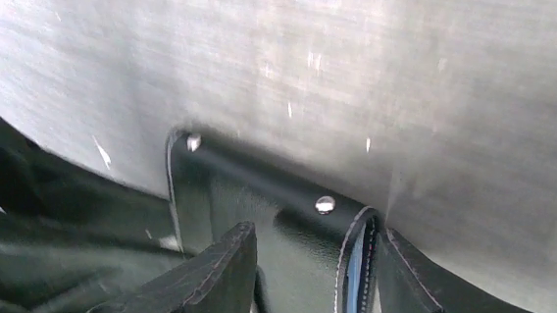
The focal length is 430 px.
(1) Find the distance between the card holder at (317, 228) and the camera. In inches, please. Tell me briefly.
Solution: The distance from the camera to the card holder at (317, 228) is 5.8 inches.
